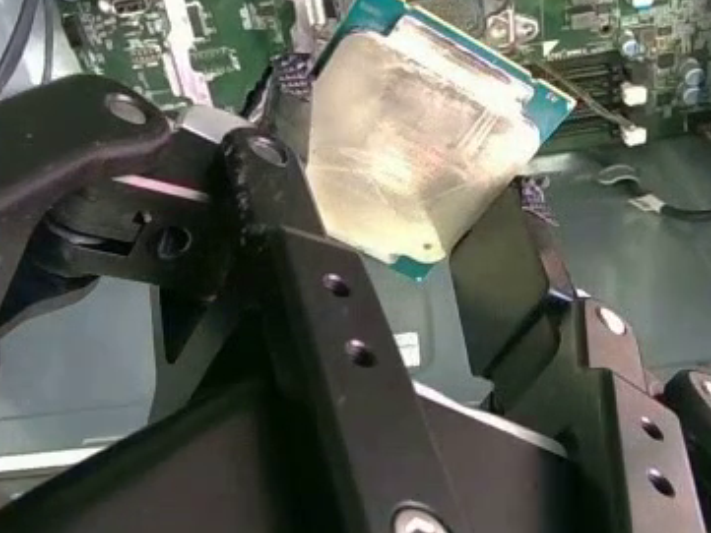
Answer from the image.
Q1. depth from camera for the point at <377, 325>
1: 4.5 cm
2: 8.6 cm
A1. 2

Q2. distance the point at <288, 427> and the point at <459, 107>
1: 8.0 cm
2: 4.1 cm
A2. 1

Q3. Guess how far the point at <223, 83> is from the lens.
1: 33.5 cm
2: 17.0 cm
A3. 1

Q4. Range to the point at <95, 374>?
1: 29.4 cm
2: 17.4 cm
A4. 1

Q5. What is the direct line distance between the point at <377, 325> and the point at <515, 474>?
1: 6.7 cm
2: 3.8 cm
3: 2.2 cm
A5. 3

